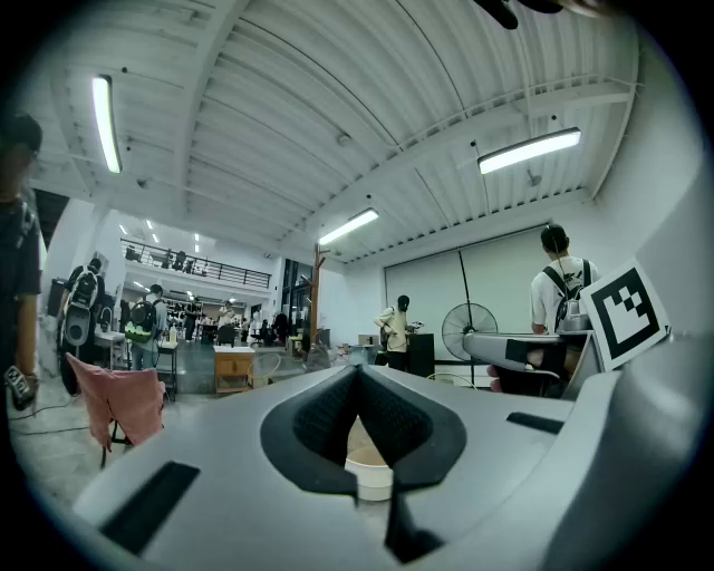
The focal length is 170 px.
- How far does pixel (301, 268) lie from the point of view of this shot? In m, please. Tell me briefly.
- About 7.97 m.
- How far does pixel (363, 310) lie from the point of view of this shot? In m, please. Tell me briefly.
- About 4.94 m.
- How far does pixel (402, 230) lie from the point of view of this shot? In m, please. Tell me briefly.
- About 3.67 m.
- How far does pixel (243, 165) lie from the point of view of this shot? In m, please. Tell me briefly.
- About 1.79 m.
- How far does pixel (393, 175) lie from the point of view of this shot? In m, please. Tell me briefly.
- About 2.02 m.
